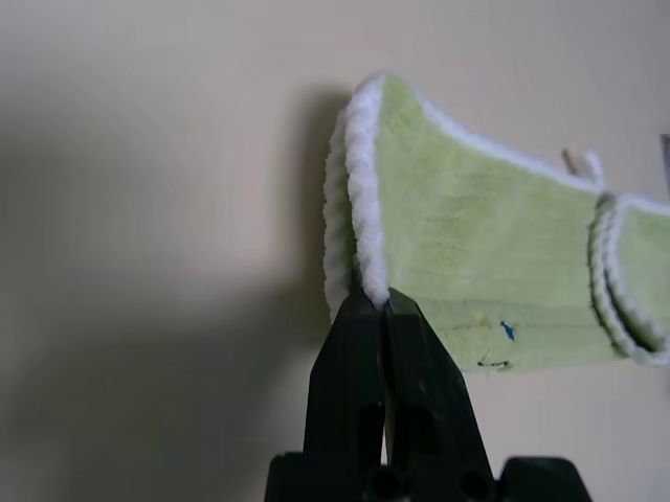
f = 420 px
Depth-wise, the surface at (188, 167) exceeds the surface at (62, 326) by 26 millimetres.
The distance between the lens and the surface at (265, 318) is 150 millimetres.
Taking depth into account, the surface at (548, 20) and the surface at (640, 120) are 191 millimetres apart.
